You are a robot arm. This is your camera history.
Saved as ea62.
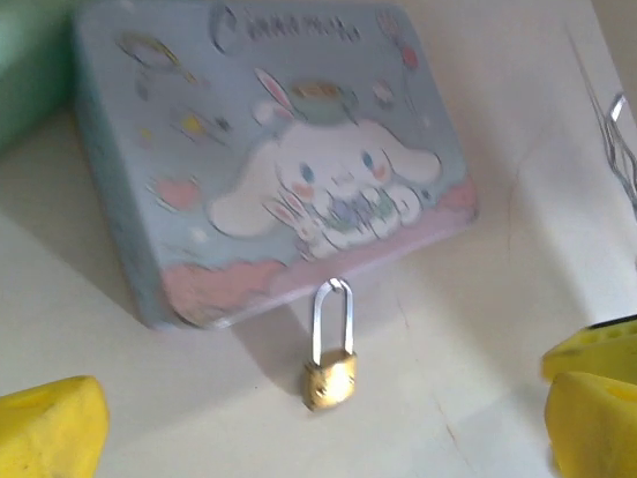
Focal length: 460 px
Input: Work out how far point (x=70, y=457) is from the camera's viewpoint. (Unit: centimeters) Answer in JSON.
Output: {"answer_cm": 8.3}
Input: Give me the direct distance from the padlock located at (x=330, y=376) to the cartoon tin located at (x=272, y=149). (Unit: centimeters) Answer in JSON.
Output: {"answer_cm": 12.4}
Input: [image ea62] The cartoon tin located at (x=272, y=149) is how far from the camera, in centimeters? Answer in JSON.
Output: {"answer_cm": 18.7}
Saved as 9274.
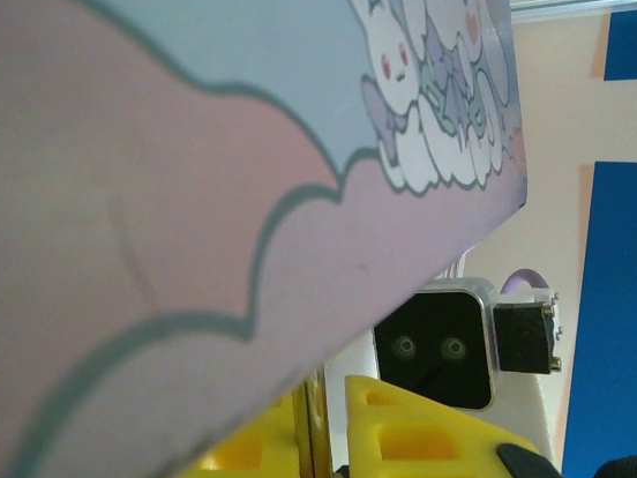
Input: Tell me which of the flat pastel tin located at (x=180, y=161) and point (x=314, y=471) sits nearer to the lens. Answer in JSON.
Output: {"answer": "flat pastel tin located at (x=180, y=161)"}
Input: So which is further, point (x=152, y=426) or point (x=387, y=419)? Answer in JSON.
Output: {"answer": "point (x=387, y=419)"}
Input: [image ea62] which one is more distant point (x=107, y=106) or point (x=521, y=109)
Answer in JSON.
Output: {"answer": "point (x=521, y=109)"}
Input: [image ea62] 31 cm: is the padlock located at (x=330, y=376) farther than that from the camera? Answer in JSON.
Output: {"answer": false}
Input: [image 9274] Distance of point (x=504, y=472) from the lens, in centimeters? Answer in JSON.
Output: {"answer_cm": 5.8}
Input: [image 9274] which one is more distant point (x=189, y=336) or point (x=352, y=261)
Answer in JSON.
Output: {"answer": "point (x=352, y=261)"}
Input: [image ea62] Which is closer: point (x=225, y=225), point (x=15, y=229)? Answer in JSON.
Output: {"answer": "point (x=225, y=225)"}
